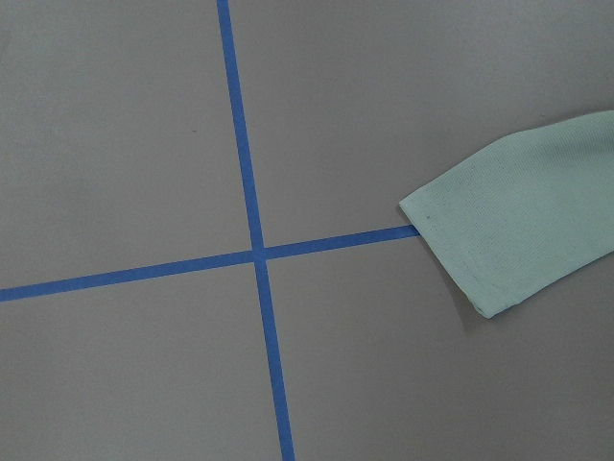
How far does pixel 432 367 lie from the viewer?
14.23 inches

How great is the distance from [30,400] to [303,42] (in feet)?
1.235

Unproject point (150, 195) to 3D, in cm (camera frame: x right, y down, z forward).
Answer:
(-13.3, -3.2, 37.7)

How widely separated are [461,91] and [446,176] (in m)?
0.077

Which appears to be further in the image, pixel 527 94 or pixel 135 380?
pixel 527 94

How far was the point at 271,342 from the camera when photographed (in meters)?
0.364

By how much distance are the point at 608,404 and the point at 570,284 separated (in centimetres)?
10.0

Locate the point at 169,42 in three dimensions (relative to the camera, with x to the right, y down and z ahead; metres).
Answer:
(-0.121, -0.167, 0.392)

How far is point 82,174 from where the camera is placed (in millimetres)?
380

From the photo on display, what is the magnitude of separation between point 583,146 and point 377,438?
0.972 feet

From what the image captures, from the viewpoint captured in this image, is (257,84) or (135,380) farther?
(257,84)

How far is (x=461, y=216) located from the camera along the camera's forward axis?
0.372m

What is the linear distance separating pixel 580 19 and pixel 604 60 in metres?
0.042

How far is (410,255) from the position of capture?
14.61 inches

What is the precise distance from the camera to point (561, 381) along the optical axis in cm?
36.0

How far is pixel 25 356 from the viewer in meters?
0.364

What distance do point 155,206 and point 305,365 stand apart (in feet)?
0.595

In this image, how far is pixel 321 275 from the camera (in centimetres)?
37.0

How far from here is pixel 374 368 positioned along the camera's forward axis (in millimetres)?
362

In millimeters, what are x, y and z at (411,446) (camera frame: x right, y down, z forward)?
(82, 170, 355)

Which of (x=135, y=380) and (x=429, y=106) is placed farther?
(x=429, y=106)
